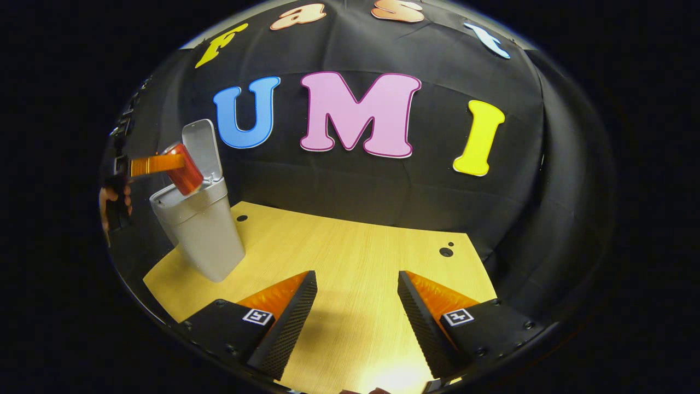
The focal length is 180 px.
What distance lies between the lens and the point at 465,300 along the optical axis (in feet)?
0.260

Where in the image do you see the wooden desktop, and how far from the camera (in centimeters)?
(350, 251), 52.6 centimeters

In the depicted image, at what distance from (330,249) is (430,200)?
1.262 feet

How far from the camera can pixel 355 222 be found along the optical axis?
2.233 feet

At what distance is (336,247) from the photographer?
54.4 centimetres

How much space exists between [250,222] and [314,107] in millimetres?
548

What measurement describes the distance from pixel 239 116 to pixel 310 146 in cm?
34.1

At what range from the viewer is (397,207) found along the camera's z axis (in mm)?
607

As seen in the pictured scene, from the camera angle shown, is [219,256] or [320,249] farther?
[320,249]

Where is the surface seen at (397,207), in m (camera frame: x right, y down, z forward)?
(0.162, 0.021, 0.607)

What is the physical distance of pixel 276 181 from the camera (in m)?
0.635

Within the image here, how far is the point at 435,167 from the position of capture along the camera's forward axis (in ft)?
1.636

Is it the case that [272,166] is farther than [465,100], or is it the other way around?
[272,166]

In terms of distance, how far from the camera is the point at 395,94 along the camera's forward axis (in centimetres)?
40.0

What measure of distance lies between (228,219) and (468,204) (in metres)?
0.783

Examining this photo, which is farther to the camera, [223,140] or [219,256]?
[223,140]

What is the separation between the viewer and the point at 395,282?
41.8cm

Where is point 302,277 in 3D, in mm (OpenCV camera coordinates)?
(-42, 73, 131)
